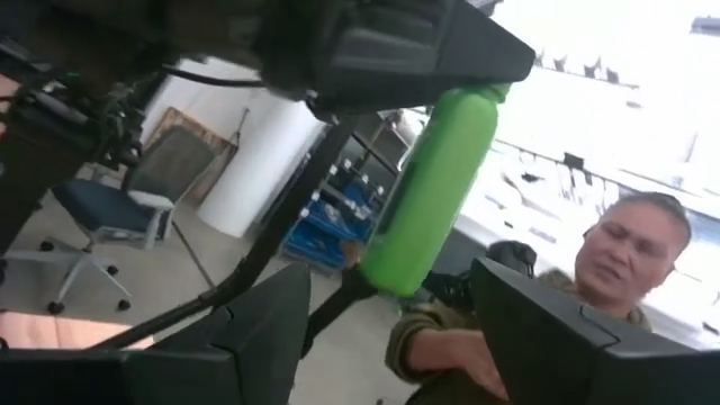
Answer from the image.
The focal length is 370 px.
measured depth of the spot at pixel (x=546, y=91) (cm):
254.8
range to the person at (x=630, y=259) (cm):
75.0
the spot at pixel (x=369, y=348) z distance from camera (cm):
409.6
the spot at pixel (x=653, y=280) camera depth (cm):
76.2
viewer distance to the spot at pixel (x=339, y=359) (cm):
337.1
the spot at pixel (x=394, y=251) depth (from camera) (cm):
13.7
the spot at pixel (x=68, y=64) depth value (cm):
19.1
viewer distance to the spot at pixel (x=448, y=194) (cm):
13.5
